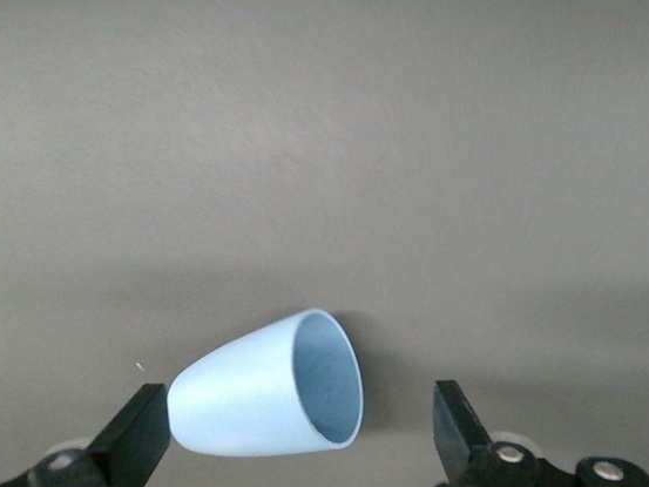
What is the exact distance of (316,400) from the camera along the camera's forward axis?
293 millimetres

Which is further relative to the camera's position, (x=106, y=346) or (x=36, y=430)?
(x=36, y=430)

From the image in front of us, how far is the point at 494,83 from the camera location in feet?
0.854

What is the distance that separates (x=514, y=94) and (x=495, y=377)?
16.9 cm

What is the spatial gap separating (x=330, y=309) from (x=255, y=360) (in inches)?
2.84

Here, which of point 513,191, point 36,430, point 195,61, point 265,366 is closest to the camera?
point 265,366

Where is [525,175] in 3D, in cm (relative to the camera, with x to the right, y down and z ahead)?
(11.6, -3.9, 26.1)

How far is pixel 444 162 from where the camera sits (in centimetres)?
27.3

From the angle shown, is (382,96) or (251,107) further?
(251,107)

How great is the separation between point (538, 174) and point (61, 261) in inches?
14.00

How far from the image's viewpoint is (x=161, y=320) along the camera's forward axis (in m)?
0.344

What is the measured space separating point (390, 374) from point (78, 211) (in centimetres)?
26.8

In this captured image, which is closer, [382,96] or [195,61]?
[382,96]

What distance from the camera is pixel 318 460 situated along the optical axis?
0.317m

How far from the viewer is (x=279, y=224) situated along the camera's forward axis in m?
0.309

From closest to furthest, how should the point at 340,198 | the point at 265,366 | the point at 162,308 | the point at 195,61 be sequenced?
the point at 265,366
the point at 340,198
the point at 195,61
the point at 162,308

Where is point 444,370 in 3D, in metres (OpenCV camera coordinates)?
(0.075, 0.080, 0.285)

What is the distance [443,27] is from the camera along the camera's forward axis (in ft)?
0.871

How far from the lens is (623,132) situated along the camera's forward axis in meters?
0.244

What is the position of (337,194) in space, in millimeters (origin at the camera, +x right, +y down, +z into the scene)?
(8, -32, 295)

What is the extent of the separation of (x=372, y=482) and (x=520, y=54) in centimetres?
28.6

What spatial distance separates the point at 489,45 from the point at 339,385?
225 millimetres

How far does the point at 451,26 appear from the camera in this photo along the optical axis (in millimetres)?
264
